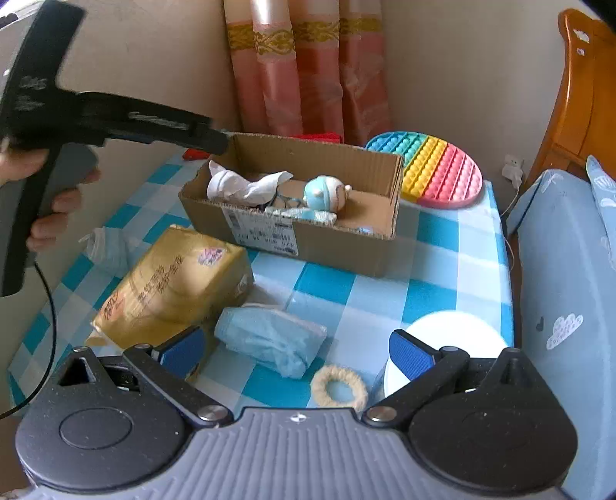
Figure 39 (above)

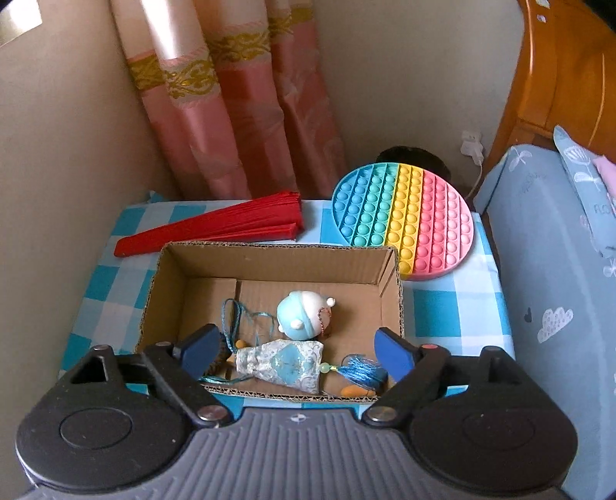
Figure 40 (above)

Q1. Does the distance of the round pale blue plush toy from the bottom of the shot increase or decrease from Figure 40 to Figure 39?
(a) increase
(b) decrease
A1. a

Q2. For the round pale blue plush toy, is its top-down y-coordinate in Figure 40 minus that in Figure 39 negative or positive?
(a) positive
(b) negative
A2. a

